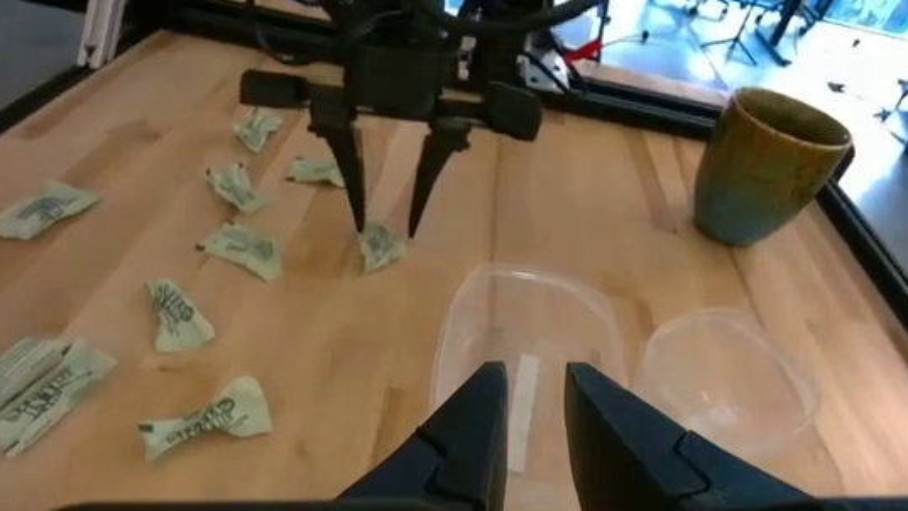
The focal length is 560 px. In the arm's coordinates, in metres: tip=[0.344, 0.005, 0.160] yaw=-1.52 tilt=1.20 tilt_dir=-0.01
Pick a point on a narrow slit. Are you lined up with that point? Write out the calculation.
Narrow slit: pixel (525, 413)
Going straight down, the gripper lands: below the image
Gap right in the image ≈ 0.031 m
Gap up in the image ≈ 0.122 m
Image right, in the arm's axes = (cos(yaw), sin(yaw)) = (cos(-1.52), sin(-1.52)) = (0.051, -0.999)
Image up, in the arm's axes = (-sin(yaw), cos(yaw)) = (0.999, 0.051)
Move = gap right × image right + gap up × image up = 0.031 × (0.051, -0.999) + 0.122 × (0.999, 0.051) = (0.123, -0.025) m
New position = tip + move = (0.344, 0.005) + (0.123, -0.025) = (0.467, -0.020) m
Length of the move = √(0.123² + (-0.025)²) = 0.126 m
Lined up (within 0.02 m)? 0.126 ≥ 0.02, so no
